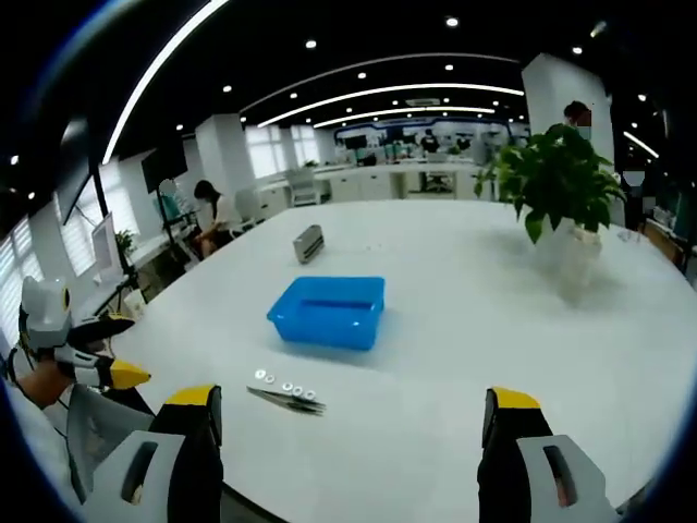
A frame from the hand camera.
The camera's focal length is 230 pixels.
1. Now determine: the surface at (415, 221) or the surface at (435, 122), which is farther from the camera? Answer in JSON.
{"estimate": "surface at (435, 122)"}
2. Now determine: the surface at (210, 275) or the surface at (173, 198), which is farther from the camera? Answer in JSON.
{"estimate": "surface at (173, 198)"}
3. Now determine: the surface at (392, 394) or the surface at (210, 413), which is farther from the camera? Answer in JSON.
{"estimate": "surface at (392, 394)"}
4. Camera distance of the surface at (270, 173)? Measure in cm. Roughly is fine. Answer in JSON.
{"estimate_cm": 520}
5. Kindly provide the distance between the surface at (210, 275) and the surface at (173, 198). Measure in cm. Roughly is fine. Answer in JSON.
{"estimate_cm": 134}
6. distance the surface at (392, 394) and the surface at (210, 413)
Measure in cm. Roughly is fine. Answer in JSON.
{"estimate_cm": 23}
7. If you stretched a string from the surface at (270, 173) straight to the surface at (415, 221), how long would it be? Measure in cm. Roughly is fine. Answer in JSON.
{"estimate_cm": 557}
